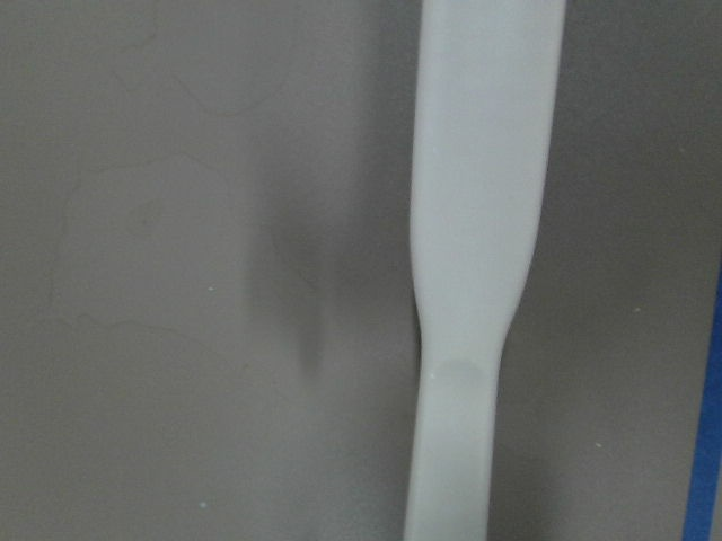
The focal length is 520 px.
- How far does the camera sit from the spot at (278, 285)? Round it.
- The spot at (278, 285) appears at a camera distance of 22 cm.
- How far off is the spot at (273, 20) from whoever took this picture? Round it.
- The scene depth at the spot at (273, 20) is 20 cm.
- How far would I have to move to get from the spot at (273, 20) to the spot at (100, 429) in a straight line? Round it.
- The 3D distance between the spot at (273, 20) and the spot at (100, 429) comes to 20 cm.
